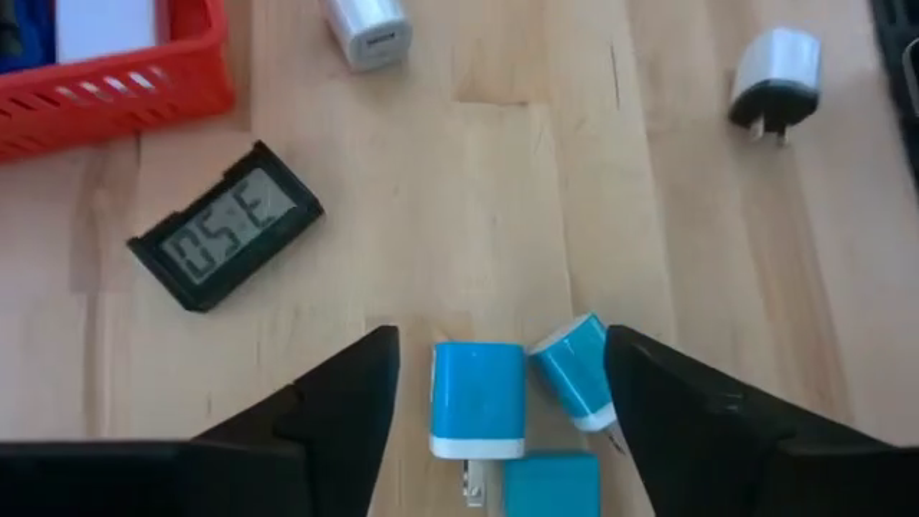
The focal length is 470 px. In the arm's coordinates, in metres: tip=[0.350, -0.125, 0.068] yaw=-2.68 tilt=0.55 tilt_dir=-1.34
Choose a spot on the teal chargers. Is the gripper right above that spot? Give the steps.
Teal chargers: pixel (477, 398)
Where the gripper would land: (472, 346)
Offset right in the image ~ 0.000 m
Offset up in the image ~ -0.017 m
Image right, in the arm's axes = (cos(yaw), sin(yaw)) = (cos(-2.68), sin(-2.68)) = (-0.895, -0.445)
Image up, in the arm's axes = (-sin(yaw), cos(yaw)) = (0.445, -0.895)
Move = offset right * image right + offset up * image up = 0.000 * (-0.895, -0.445) + (-0.017) * (0.445, -0.895) = (-0.008, 0.015) m
Target = tip + move = (0.350, -0.125) + (-0.008, 0.015) = (0.342, -0.110) m
Length of the move = sqrt((-0.008)**2 + 0.015**2) = 0.017 m
Lined up (within 0.02 m)? 0.017 < 0.02, so yes
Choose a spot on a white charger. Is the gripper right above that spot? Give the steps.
White charger: pixel (366, 30)
Where the gripper would land: (472, 346)
Offset right in the image ~ -0.041 m
Offset up in the image ~ 0.122 m
Image right, in the arm's axes = (cos(yaw), sin(yaw)) = (cos(-2.68), sin(-2.68)) = (-0.895, -0.445)
Image up, in the arm's axes = (-sin(yaw), cos(yaw)) = (0.445, -0.895)
Move = offset right * image right + offset up * image up = -0.041 * (-0.895, -0.445) + 0.122 * (0.445, -0.895) = (0.091, -0.091) m
Target = tip + move = (0.350, -0.125) + (0.091, -0.091) = (0.441, -0.216) m
Length of the move = sqrt(0.091**2 + (-0.091)**2) = 0.129 m
Lined up (within 0.02 m)? 0.129 >= 0.02, so no
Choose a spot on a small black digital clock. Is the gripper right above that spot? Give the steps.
Small black digital clock: pixel (227, 244)
Where the gripper would land: (472, 346)
Offset right in the image ~ -0.090 m
Offset up in the image ~ 0.038 m
Image right, in the arm's axes = (cos(yaw), sin(yaw)) = (cos(-2.68), sin(-2.68)) = (-0.895, -0.445)
Image up, in the arm's axes = (-sin(yaw), cos(yaw)) = (0.445, -0.895)
Move = offset right * image right + offset up * image up = -0.090 * (-0.895, -0.445) + 0.038 * (0.445, -0.895) = (0.097, 0.006) m
Target = tip + move = (0.350, -0.125) + (0.097, 0.006) = (0.447, -0.119) m
Length of the move = sqrt(0.097**2 + 0.006**2) = 0.097 m
Lined up (within 0.02 m)? 0.097 >= 0.02, so no
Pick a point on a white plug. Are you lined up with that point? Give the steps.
White plug: pixel (776, 78)
Where the gripper would land: (472, 346)
Offset right in the image ~ 0.136 m
Offset up in the image ~ 0.117 m
Image right, in the arm's axes = (cos(yaw), sin(yaw)) = (cos(-2.68), sin(-2.68)) = (-0.895, -0.445)
Image up, in the arm's axes = (-sin(yaw), cos(yaw)) = (0.445, -0.895)
Move = offset right * image right + offset up * image up = 0.136 * (-0.895, -0.445) + 0.117 * (0.445, -0.895) = (-0.070, -0.165) m
Target = tip + move = (0.350, -0.125) + (-0.070, -0.165) = (0.280, -0.290) m
Length of the move = sqrt((-0.070)**2 + (-0.165)**2) = 0.179 m
Lined up (within 0.02 m)? 0.179 >= 0.02, so no
